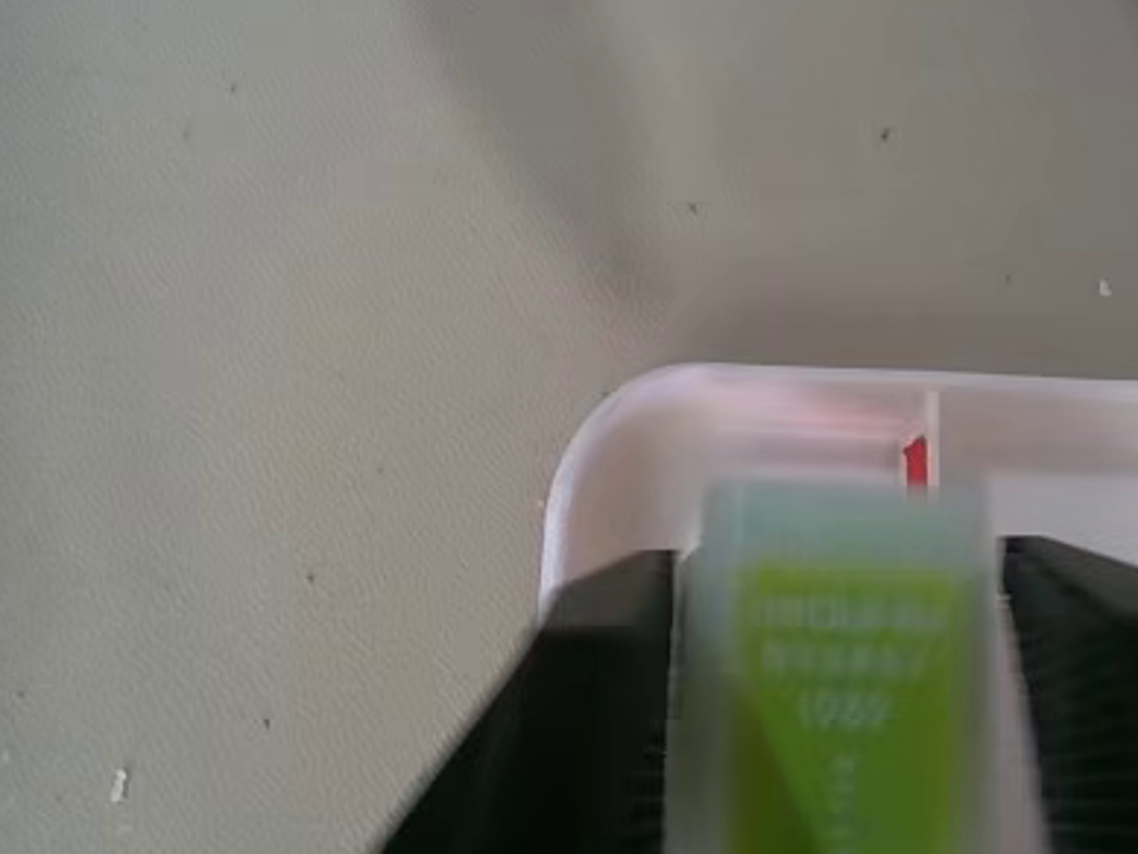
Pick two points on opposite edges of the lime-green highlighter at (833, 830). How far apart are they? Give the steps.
Actual size ≈ 1.8 cm
Edge pixels: (724, 830), (961, 830)
Apparent size = 961 - 724 = 237 px
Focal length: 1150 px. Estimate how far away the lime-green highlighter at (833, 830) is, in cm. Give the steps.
Distance from the camera = focal length · actual size / apparent size = 1150 · 1.8 / 237 = 8.7 cm
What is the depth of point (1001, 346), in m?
0.13
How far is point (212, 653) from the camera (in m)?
0.12
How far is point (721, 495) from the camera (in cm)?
9.4
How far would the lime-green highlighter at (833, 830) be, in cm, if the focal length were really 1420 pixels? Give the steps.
Distance from the camera = focal length · actual size / apparent size = 1420 · 1.8 / 237 = 10.8 cm
